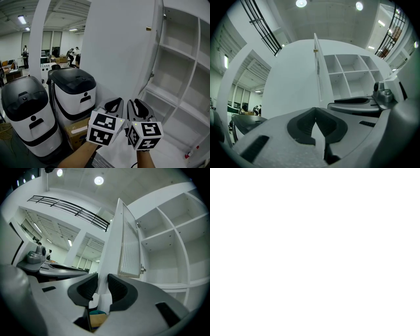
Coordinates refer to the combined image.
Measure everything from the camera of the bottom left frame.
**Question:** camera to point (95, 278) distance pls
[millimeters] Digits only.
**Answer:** 95

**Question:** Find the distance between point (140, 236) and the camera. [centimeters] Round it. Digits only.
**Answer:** 36

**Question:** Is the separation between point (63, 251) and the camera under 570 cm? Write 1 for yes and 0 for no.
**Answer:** 1

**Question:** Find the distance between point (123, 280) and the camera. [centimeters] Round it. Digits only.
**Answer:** 7

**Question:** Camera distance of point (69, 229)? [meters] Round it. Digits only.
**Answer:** 2.01

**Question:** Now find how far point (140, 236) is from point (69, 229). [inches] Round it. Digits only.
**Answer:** 107

